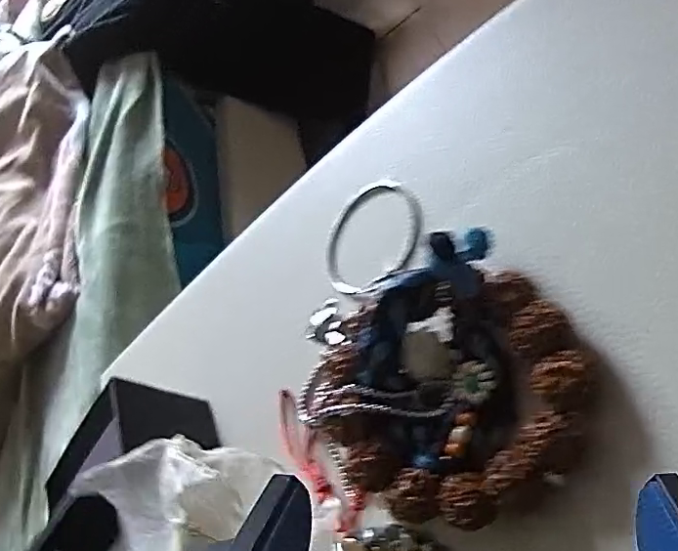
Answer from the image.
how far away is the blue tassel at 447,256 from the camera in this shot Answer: about 19.1 cm
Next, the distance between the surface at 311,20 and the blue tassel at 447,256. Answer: about 94.2 cm
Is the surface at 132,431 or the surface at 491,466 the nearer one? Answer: the surface at 491,466
